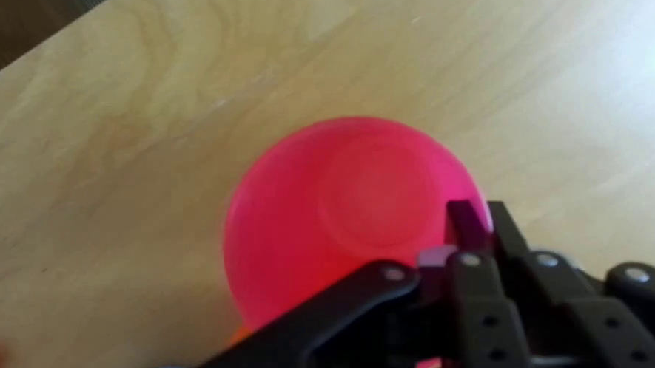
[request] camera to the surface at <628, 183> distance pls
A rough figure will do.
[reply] Close to 27 centimetres.
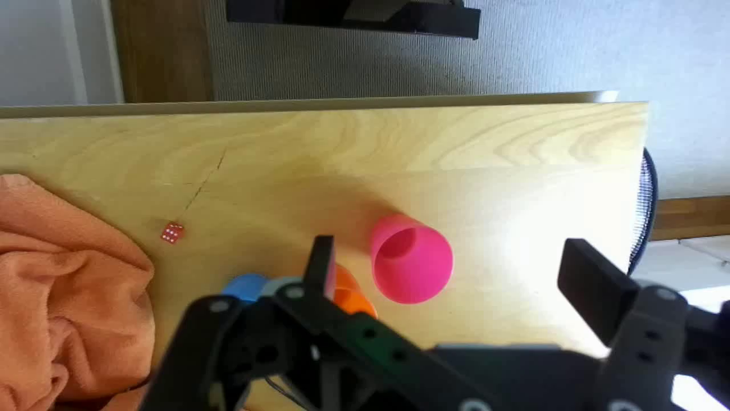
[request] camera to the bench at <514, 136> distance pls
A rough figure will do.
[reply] Close to 45 centimetres.
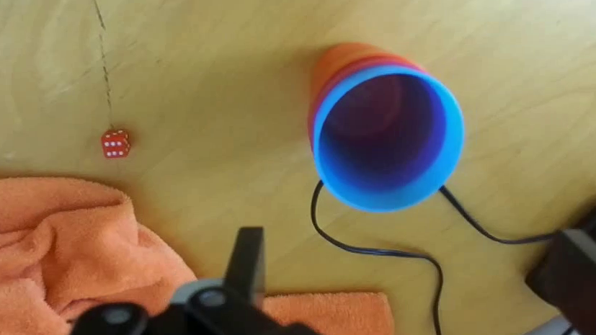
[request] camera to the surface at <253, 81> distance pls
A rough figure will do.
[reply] Close to 37 centimetres.
